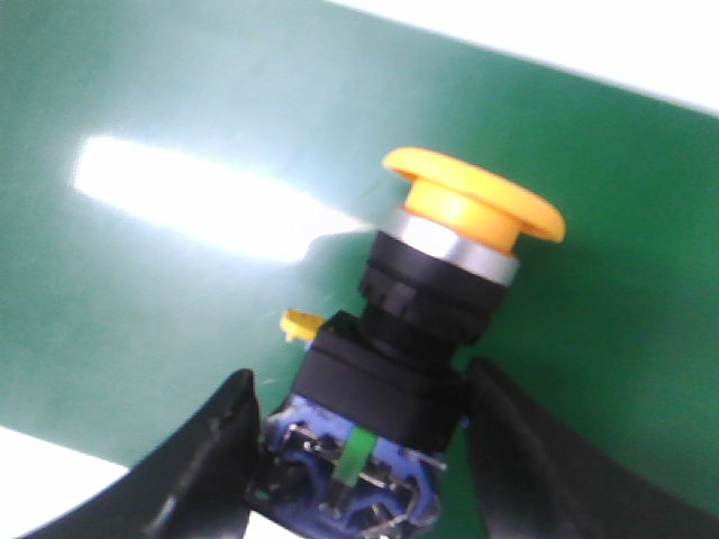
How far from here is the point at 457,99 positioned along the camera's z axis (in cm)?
16.4

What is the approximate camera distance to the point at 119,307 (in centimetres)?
17.1

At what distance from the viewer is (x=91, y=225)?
171 millimetres

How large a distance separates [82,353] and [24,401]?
24 millimetres

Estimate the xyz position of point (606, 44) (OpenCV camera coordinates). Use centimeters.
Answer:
(7.3, -6.2, 16.4)

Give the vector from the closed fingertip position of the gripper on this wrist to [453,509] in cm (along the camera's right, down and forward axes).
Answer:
(2.6, 4.4, 5.2)

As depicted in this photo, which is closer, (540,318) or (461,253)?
(461,253)

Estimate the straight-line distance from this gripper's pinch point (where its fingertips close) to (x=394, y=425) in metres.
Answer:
0.018

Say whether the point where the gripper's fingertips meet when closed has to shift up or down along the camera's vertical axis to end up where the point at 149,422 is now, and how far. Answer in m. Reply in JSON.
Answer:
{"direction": "down", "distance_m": 0.019}

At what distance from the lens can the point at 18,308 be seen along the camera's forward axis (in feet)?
0.566

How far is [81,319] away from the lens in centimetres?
17.2

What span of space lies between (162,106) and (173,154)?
0.58 inches

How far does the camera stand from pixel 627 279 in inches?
6.45

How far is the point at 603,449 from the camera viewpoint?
166 millimetres

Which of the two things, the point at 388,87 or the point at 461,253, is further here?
the point at 388,87

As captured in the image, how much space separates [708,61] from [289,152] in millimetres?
126

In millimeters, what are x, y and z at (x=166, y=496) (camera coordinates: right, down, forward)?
(-24, 30, 71)

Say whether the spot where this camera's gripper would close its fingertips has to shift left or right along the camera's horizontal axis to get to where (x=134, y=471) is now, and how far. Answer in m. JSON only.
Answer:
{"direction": "left", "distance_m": 0.034}

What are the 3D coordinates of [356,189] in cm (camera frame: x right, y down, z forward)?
(0.0, -2.0, 16.6)

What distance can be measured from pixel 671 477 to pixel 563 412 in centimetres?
3.7

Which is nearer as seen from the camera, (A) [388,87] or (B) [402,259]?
(B) [402,259]

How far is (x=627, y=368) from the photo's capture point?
0.541ft

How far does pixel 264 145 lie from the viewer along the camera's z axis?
167mm

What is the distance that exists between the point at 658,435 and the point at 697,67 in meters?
0.109

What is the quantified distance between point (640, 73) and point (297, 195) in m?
0.107
